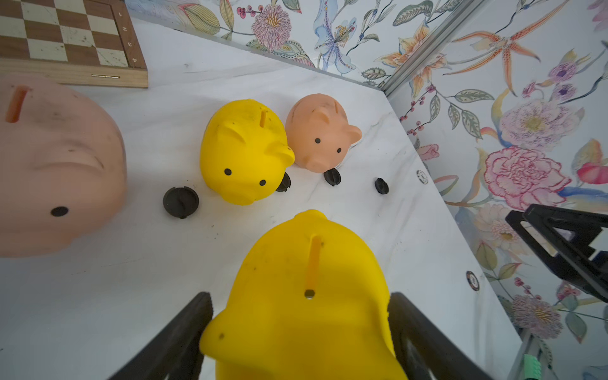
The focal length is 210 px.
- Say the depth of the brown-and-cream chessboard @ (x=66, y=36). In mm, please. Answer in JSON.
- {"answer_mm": 232}
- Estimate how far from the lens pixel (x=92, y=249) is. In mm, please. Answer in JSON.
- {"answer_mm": 192}
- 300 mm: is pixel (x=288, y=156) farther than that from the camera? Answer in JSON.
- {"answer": false}
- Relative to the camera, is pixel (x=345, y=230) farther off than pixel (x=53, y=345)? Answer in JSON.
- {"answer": false}
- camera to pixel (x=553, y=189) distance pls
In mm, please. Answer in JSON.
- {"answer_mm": 476}
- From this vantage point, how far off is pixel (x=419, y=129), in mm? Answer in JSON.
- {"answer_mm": 694}
